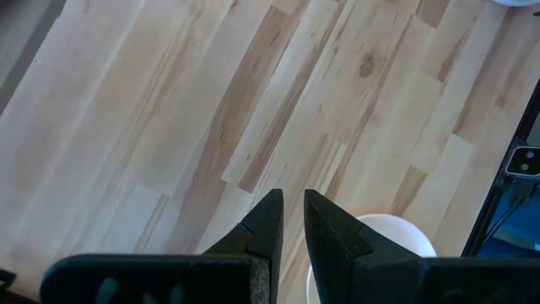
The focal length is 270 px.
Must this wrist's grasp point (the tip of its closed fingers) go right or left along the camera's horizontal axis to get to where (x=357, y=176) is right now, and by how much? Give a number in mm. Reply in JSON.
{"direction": "right", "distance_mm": 106}

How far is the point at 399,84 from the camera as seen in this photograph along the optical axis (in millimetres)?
378

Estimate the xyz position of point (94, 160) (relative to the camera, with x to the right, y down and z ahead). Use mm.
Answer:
(-212, 8, 324)

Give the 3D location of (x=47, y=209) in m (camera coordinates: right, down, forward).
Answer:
(-0.263, 0.065, 0.317)

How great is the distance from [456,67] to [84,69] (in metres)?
0.494

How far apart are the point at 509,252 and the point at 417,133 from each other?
216mm

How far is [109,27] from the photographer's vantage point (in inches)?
12.78

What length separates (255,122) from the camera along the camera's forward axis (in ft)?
1.149

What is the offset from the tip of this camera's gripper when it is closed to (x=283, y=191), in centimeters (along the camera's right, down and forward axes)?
(0.4, 2.9, 24.7)

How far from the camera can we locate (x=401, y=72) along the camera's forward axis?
378 mm

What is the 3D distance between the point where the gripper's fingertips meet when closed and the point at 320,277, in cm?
3.4

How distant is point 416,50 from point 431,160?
156 millimetres

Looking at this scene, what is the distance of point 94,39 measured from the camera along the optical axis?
32.2cm

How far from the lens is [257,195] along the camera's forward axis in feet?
1.153

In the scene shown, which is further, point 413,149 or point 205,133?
point 413,149

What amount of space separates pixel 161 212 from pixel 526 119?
53.7 cm

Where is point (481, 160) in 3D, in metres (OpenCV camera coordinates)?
(0.307, 0.009, 0.396)

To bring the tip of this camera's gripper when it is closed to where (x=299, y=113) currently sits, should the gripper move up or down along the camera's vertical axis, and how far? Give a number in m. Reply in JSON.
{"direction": "up", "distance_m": 0.072}

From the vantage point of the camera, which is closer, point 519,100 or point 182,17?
point 182,17

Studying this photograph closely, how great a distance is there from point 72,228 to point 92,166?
3.00 inches

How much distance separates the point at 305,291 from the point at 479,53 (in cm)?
42.1

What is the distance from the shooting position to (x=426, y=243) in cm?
36.5

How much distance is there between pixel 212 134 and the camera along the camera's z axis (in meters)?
0.343

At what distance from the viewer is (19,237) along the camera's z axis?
0.313m

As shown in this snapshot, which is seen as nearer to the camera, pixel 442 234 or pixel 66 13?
pixel 66 13
